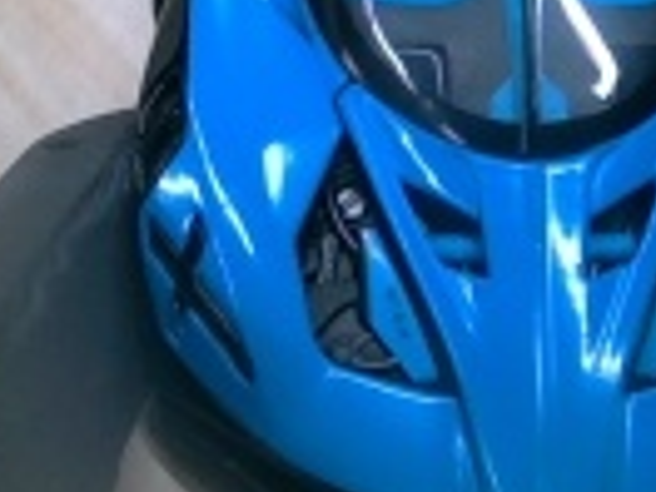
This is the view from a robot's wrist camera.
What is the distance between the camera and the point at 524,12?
Depth: 8.2 cm.

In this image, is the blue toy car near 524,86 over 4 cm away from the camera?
Yes

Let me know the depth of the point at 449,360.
Close to 7.6 cm.

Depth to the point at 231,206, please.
Roughly 8.0 cm from the viewpoint.

